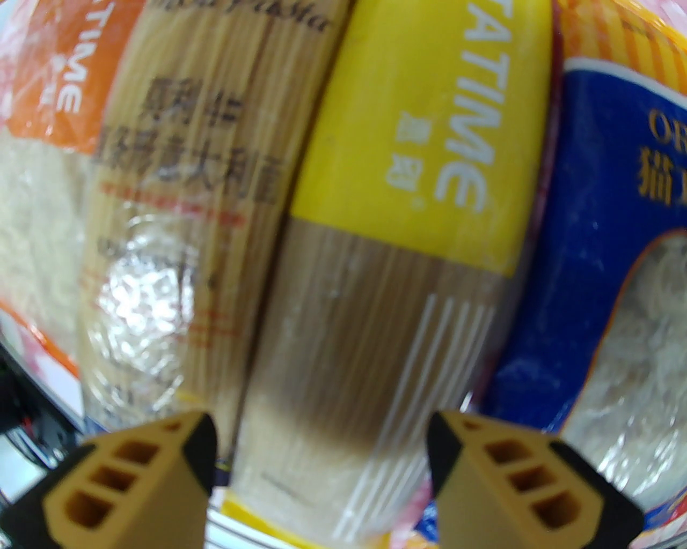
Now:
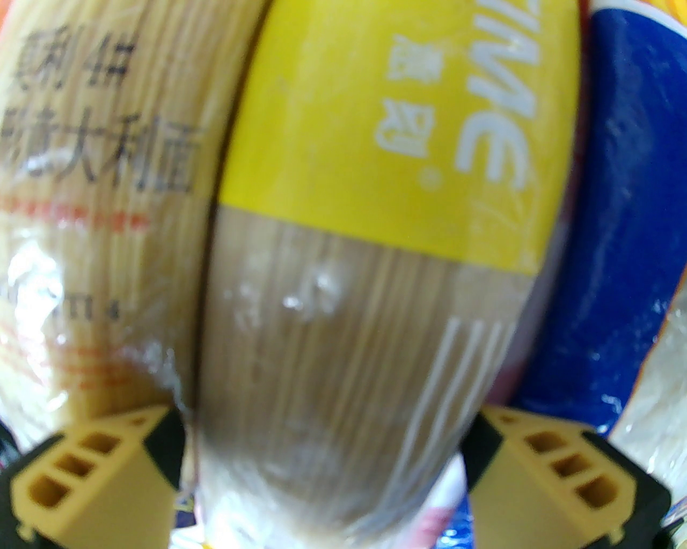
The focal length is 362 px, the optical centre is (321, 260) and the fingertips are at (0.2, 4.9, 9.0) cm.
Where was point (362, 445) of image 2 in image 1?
[371, 383]
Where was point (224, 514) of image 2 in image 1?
[254, 464]
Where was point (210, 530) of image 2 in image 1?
[237, 485]
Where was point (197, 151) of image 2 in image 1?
[280, 177]
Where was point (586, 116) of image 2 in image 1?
[552, 159]
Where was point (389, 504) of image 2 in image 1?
[383, 450]
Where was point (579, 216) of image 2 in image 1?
[542, 237]
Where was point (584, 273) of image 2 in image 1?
[544, 280]
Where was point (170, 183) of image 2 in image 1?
[262, 197]
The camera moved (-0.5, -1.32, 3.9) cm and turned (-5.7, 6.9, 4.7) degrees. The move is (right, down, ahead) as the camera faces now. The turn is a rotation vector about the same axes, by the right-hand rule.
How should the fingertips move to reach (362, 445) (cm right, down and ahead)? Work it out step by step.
Match in image 1: (371, 383)
Lens distortion: too large to triangulate
Depth ≈ 7.1 cm
Right of the camera ≈ 0.9 cm
Down from the camera ≈ 4.1 cm
From the fingertips = (right, down, depth) - fingertips = (0.9, 4.1, 7.1) - (0.2, 4.9, 9.0) = (0.7, -0.8, -1.9) cm
Is that point where the fingertips would close? maybe
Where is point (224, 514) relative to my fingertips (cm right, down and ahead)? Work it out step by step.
Match in image 1: (254, 464)
Lens distortion: too large to triangulate
Depth ≈ 9.2 cm
Right of the camera ≈ -3.2 cm
Down from the camera ≈ 8.5 cm
From the fingertips = (right, down, depth) - fingertips = (-3.2, 8.5, 9.2) - (0.2, 4.9, 9.0) = (-3.4, 3.6, 0.2) cm
Is that point where the fingertips would close? no
